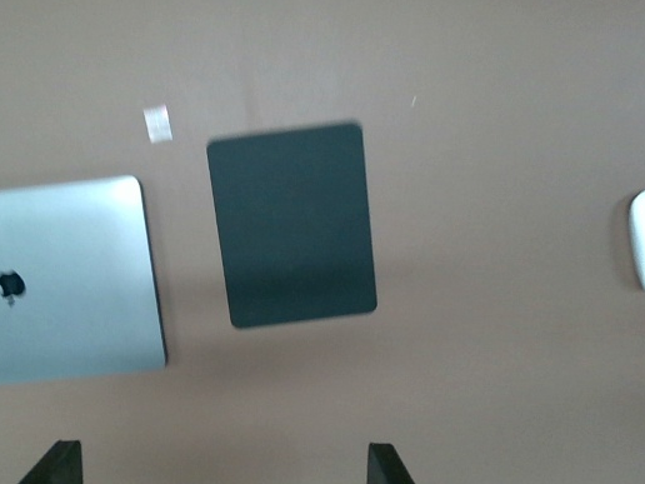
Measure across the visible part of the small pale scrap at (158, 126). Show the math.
True span ≈ 3.4 cm
Edges: (155, 108), (161, 141)
Span in pixels = √((161 − 155)² + (141 − 108)²) = 34 px
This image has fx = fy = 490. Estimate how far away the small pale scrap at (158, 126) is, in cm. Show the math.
Depth = focal length × true span / span in pixels = 490 × 3.4 / 34 = 49.0 cm
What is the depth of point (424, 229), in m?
0.516
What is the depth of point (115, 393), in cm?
55.0
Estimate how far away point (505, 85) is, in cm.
48.8
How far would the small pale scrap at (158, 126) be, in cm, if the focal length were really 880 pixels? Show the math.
Depth = focal length × true span / span in pixels = 880 × 3.4 / 34 = 88.0 cm
